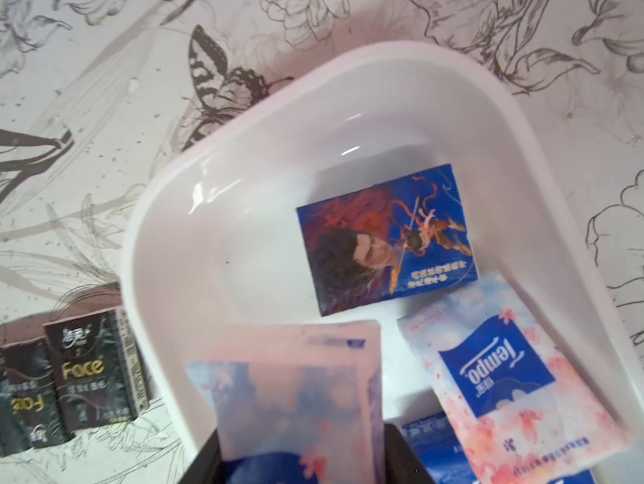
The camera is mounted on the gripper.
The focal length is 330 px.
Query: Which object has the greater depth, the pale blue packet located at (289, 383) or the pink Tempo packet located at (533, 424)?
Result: The pink Tempo packet.
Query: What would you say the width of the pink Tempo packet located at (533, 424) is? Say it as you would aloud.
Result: Five centimetres.
